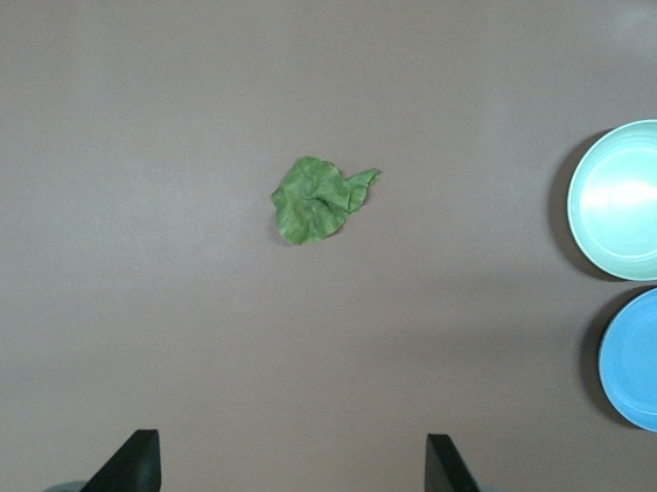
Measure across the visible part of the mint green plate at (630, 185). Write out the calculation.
Actual span ≈ 19.1 cm
Edge pixels: (629, 124), (629, 279)
Span in pixels = 279 - 124 = 155 px
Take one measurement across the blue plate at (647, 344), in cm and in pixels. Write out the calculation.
Actual span ≈ 17.9 cm
Edge pixels: (645, 292), (645, 428)
Span in pixels = 428 - 292 = 136 px
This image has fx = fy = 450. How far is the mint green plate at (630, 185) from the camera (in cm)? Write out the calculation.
Depth = focal length * actual span / span in pixels = 450 * 19.1 / 155 = 55.5 cm
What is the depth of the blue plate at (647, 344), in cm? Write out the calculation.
Depth = focal length * actual span / span in pixels = 450 * 17.9 / 136 = 59.2 cm
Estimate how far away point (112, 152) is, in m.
0.58
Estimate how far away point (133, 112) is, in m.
0.57
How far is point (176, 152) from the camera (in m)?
0.58
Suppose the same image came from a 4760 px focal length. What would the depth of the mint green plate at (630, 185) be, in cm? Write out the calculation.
Depth = focal length * actual span / span in pixels = 4760 * 19.1 / 155 = 586.6 cm
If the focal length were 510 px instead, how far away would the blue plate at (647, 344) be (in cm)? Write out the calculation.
Depth = focal length * actual span / span in pixels = 510 * 17.9 / 136 = 67.1 cm
